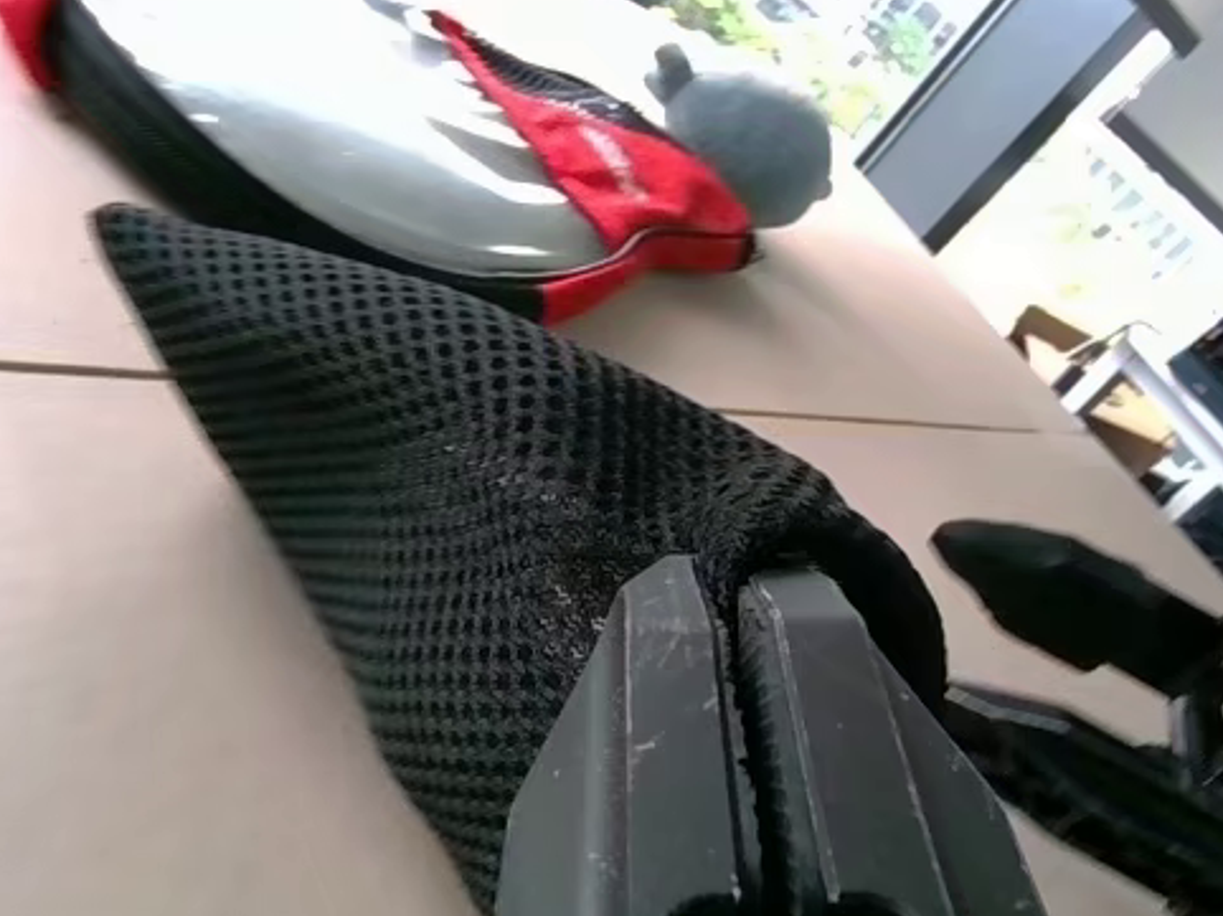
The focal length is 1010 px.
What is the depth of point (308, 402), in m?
0.16
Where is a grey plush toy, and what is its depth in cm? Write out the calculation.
Position in the image: (762, 135)
Opposite edges: (675, 45), (816, 199)
Span in pixels = sqrt((816 - 675)^2 + (199 - 45)^2) = 209 px
True span ≈ 9.8 cm
Distance = focal length * true span / span in pixels = 1010 * 9.8 / 209 = 47.4 cm
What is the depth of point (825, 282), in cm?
53.9
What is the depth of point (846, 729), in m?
0.07
